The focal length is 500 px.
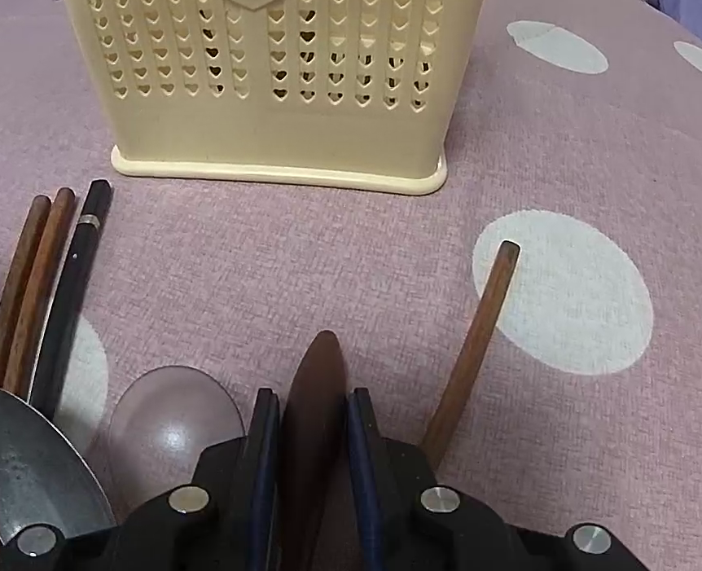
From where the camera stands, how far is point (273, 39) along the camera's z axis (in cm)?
13.5

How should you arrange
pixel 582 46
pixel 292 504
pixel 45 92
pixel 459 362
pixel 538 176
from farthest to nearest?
pixel 582 46, pixel 45 92, pixel 538 176, pixel 459 362, pixel 292 504

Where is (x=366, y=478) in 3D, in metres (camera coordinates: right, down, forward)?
(0.003, 0.034, 0.084)

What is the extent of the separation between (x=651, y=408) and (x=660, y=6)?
647 mm

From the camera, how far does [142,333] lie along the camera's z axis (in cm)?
14.0

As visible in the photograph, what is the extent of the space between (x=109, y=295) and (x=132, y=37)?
0.084m

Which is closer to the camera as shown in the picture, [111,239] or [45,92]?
[111,239]

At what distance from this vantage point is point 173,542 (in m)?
0.064

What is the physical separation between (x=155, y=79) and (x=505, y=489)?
164 millimetres

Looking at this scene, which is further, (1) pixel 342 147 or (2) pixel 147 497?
(1) pixel 342 147

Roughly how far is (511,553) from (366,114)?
0.444 ft

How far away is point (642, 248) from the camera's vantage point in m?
0.176

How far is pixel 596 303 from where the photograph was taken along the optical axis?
158 mm

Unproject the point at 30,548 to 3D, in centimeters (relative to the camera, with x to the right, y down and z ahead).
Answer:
(-4.7, 4.0, 5.6)

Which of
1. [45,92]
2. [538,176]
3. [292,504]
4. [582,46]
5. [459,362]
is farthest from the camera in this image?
[582,46]

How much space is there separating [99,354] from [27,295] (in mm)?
35

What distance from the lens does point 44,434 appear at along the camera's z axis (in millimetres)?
94

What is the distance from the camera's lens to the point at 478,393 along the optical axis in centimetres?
13.7

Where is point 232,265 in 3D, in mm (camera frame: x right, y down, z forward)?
(-38, -7, 158)

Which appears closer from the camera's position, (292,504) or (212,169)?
(292,504)

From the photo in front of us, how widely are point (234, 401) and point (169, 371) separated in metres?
0.020

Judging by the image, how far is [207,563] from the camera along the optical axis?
0.064 m

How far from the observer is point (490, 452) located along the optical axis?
0.127 meters
